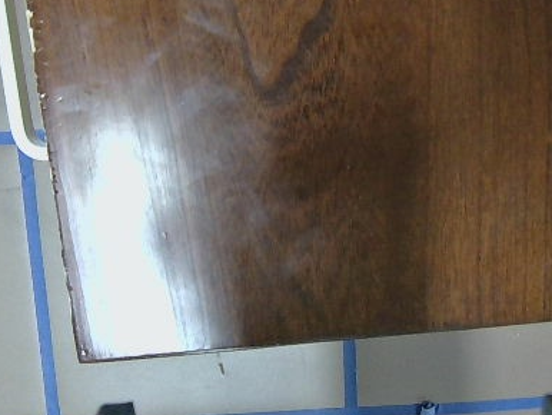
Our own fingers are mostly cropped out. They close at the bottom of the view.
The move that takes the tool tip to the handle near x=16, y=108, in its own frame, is 6.0 in to the left, 2.8 in up and 7.6 in forward.
